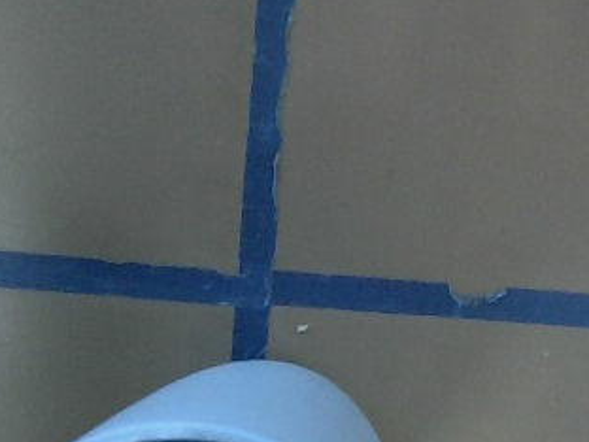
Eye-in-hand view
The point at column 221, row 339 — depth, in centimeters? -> 24.2 cm
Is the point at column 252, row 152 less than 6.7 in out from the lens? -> no
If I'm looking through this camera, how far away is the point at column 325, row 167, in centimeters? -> 23.8 cm
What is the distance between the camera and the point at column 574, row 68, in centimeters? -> 23.6 cm
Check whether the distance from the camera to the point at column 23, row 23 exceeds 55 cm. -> no
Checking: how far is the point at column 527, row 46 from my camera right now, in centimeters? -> 23.6 cm
